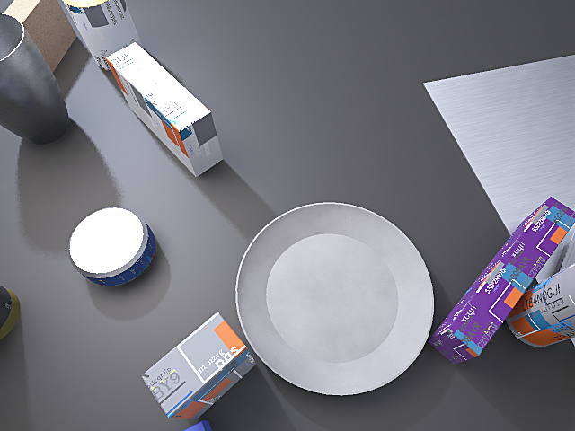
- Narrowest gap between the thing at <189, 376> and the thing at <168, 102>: 205 mm
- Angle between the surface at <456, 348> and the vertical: 0 deg
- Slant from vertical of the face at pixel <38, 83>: 3 deg
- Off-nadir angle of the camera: 28 deg
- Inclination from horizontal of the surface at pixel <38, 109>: 83 deg
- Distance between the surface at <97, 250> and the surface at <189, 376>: 191 mm
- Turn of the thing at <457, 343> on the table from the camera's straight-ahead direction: 46 deg
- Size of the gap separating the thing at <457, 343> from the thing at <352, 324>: 6 mm
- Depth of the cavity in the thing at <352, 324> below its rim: 21 mm
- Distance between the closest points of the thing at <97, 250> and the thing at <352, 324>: 103 mm
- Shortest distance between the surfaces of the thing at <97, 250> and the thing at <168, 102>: 86 mm
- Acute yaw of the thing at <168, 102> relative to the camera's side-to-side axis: 48 deg
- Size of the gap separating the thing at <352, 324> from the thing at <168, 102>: 123 mm
